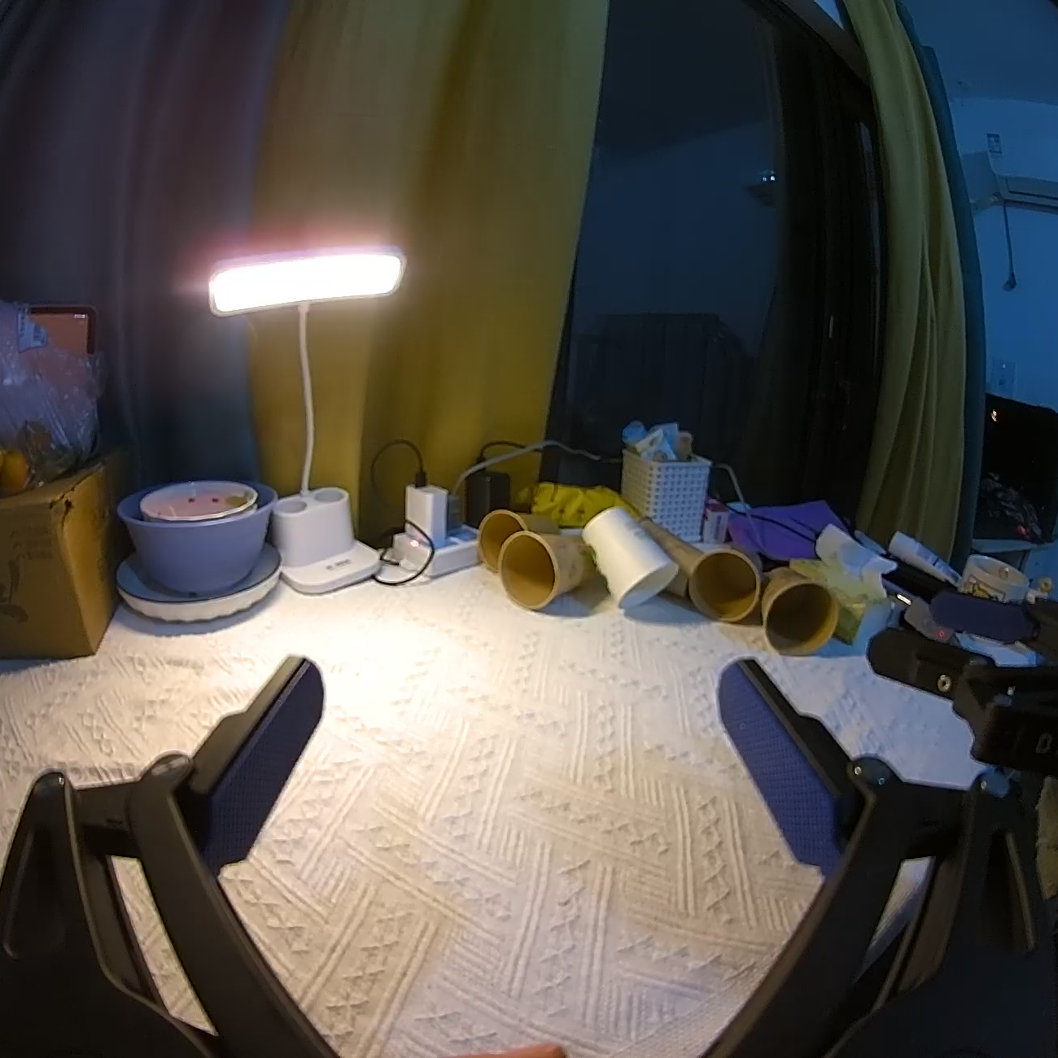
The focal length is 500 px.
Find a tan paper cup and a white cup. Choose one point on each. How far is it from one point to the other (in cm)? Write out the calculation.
Tan paper cup: pixel (531, 563), depth ~ 50.2 cm
White cup: pixel (635, 563), depth ~ 44.4 cm
Gap in the image plane ~ 9.3 cm
Depth gap = 50.2 - 44.4 = 5.8 cm
Total distance = sqrt(gap in the image plane**2 + depth gap**2) = sqrt(9.3**2 + 5.8**2) = 11.0 cm
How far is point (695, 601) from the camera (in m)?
0.479
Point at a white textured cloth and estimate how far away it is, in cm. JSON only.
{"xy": [522, 835], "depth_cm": 22.5}
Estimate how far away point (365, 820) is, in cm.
22.1
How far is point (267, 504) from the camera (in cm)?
41.3
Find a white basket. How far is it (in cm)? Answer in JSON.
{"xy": [666, 494], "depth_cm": 63.5}
